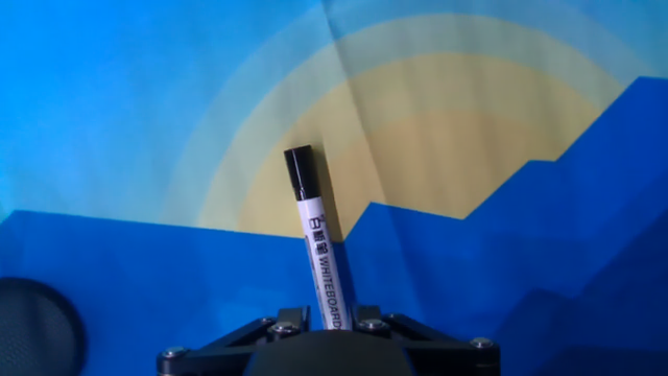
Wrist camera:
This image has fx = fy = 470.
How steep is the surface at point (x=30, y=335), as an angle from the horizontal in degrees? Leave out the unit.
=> 18
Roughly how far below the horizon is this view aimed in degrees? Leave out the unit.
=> 85
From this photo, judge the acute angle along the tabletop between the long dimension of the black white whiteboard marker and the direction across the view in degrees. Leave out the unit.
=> 77
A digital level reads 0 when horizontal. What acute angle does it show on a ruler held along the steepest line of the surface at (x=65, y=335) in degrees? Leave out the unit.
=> 61
